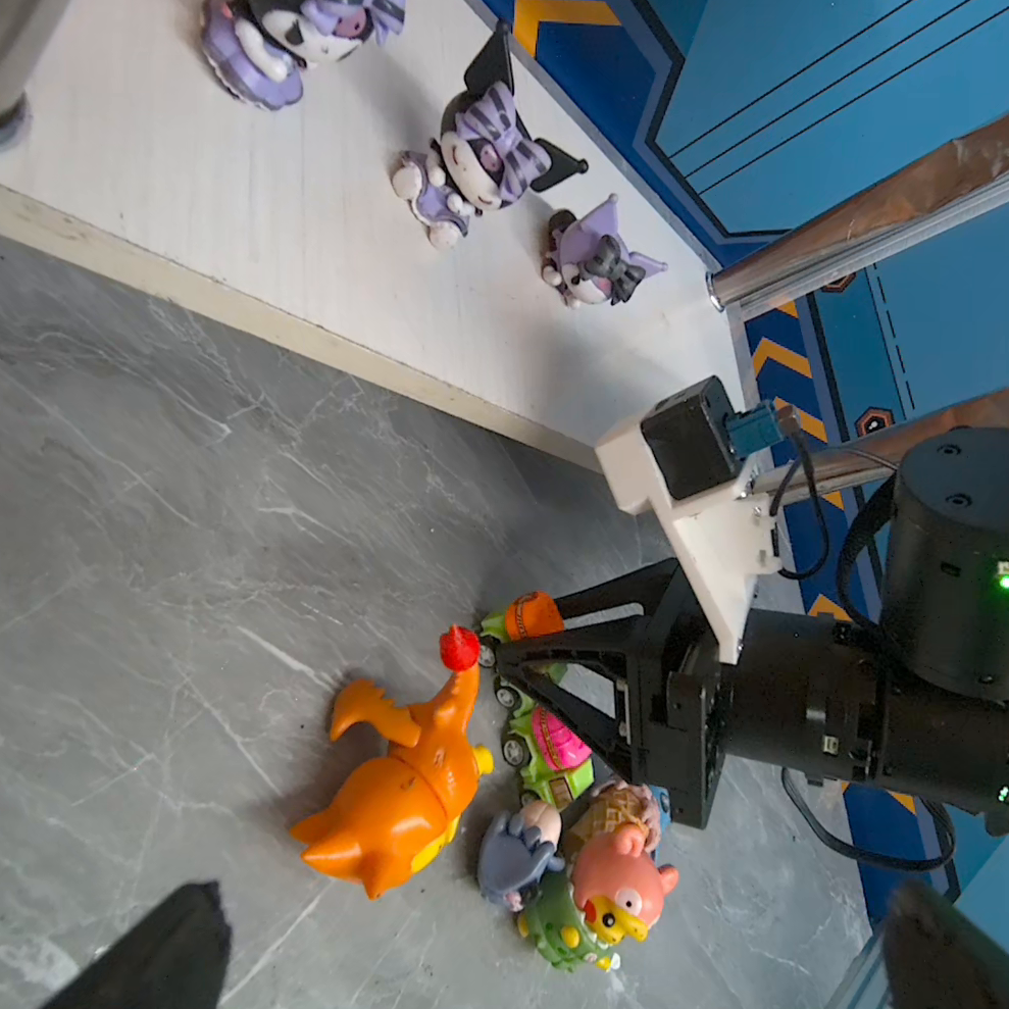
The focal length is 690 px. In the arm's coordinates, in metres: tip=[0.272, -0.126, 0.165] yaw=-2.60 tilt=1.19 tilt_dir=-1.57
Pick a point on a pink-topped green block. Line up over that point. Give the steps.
Pink-topped green block: at (556, 742)
Where the gripper would land: (72, 914)
Gap right in the picture ≈ 0.168 m
Gap up in the picture ≈ 0.060 m
Picture right, in the arm's axes = (cos(yaw), sin(yaw)) = (cos(-2.60), sin(-2.60)) = (-0.857, -0.516)
Picture up, in the arm's axes = (-sin(yaw), cos(yaw)) = (0.516, -0.857)
Move = gap right × picture right + gap up × picture up = 0.168 × (-0.857, -0.516) + 0.060 × (0.516, -0.857) = (-0.113, -0.138) m
Goal = tip + move = (0.272, -0.126) + (-0.113, -0.138) = (0.159, -0.264) m
Distance to move = √((-0.113)² + (-0.138)²) = 0.178 m
Lined up already (within 0.02 m)? 0.178 ≥ 0.02, so no
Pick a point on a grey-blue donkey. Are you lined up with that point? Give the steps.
Grey-blue donkey: at (517, 851)
Where the gripper would land: (72, 914)
Gap right in the picture ≈ 0.147 m
Gap up in the picture ≈ 0.018 m
Picture right, in the arm's axes = (cos(yaw), sin(yaw)) = (cos(-2.60), sin(-2.60)) = (-0.857, -0.516)
Picture up, in the arm's axes = (-sin(yaw), cos(yaw)) = (0.516, -0.857)
Move = gap right × picture right + gap up × picture up = 0.147 × (-0.857, -0.516) + 0.018 × (0.516, -0.857) = (-0.117, -0.091) m
Goal = tip + move = (0.272, -0.126) + (-0.117, -0.091) = (0.155, -0.217) m
Distance to move = √((-0.117)² + (-0.091)²) = 0.148 m
Lined up (within 0.02 m)? 0.148 ≥ 0.02, so no
